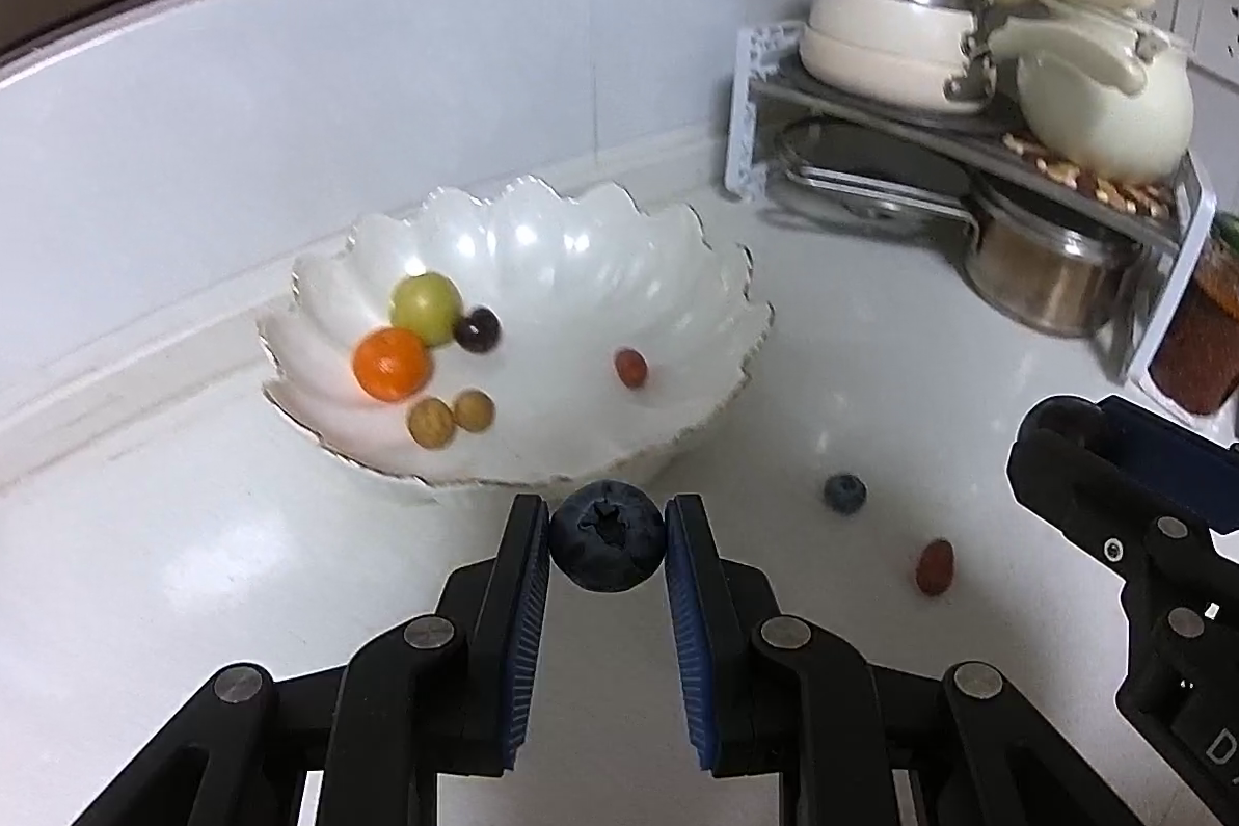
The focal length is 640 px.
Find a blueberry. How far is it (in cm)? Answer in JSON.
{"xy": [609, 547], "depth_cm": 11.5}
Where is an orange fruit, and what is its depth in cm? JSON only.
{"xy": [391, 365], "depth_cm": 35.1}
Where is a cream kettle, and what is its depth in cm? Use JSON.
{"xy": [1107, 108], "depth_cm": 32.1}
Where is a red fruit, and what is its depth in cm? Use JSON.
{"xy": [933, 567], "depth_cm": 26.7}
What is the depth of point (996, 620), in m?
0.252
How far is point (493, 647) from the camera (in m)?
0.075
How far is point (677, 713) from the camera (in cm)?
23.3
